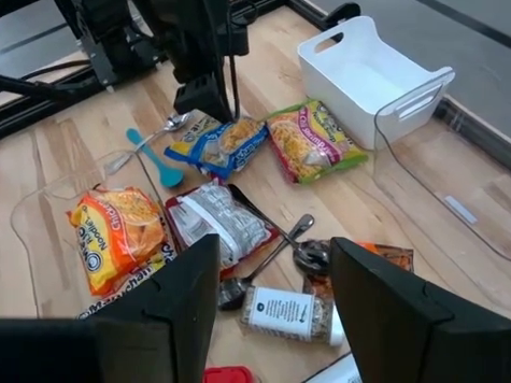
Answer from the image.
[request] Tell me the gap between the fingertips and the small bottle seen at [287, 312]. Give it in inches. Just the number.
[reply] 11.0
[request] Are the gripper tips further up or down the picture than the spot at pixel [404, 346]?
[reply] up
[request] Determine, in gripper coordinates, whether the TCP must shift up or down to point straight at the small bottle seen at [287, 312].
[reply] down
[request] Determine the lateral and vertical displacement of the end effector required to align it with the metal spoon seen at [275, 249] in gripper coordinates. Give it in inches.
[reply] right by 1.2 and down by 6.8
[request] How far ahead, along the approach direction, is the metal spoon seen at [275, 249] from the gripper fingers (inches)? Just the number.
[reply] 11.8
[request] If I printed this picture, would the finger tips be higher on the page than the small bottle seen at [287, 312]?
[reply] yes
